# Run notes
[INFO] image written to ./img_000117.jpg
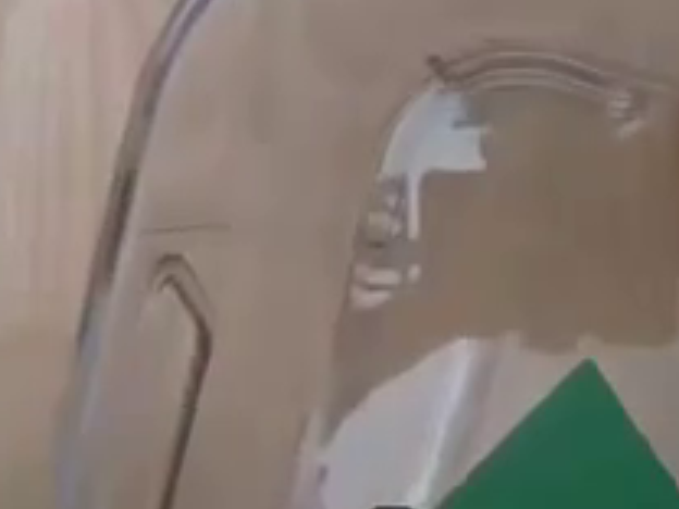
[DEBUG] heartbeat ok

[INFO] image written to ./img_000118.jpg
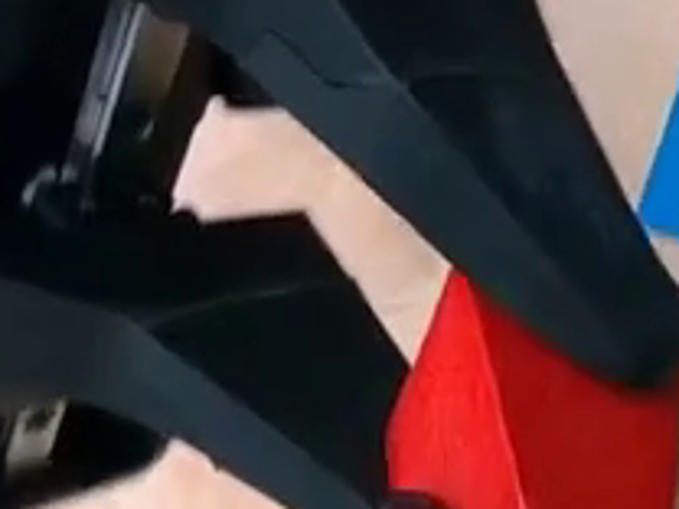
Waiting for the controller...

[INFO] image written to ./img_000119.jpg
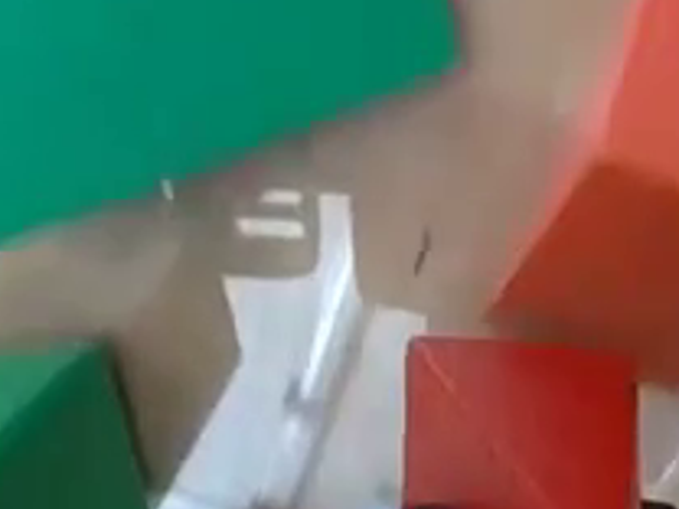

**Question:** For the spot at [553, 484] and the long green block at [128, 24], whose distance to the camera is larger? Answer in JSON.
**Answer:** {"result": "long green block at [128, 24]"}

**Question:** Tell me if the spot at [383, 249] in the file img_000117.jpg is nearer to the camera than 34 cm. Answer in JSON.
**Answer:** {"result": true}

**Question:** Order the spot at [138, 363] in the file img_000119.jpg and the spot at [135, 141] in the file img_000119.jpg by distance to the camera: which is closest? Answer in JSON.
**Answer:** {"result": "spot at [135, 141] in the file img_000119.jpg"}

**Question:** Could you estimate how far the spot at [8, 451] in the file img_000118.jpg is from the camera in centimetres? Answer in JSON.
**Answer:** {"result_cm": 18.3}

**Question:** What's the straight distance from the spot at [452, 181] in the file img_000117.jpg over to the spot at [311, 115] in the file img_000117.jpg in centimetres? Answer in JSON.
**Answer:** {"result_cm": 3.0}

